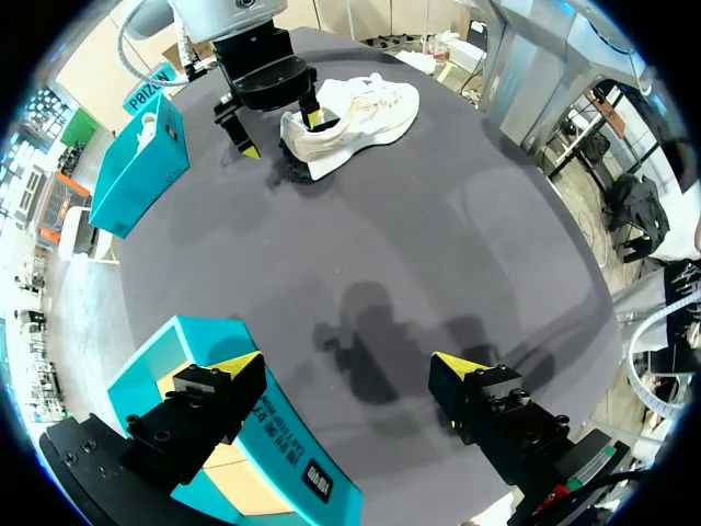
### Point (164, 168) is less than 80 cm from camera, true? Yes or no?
Yes

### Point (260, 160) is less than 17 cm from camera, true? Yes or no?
No

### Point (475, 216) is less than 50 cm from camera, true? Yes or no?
Yes

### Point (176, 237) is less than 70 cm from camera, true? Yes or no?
Yes

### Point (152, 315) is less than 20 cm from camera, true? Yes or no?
No

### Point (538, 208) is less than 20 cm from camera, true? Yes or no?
No

